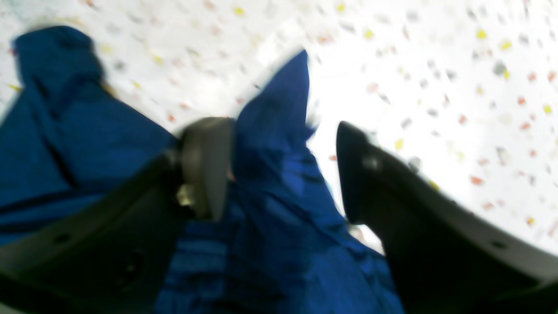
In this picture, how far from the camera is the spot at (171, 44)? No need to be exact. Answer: 24cm.
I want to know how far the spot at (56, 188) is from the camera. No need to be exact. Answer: 23cm.
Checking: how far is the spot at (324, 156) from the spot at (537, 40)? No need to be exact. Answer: 22cm.
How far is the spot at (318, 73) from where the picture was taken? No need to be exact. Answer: 23cm.
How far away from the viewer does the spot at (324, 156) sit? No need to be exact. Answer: 21cm.
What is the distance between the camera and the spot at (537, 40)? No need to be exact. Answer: 21cm.
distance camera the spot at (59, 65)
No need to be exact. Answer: 24cm.
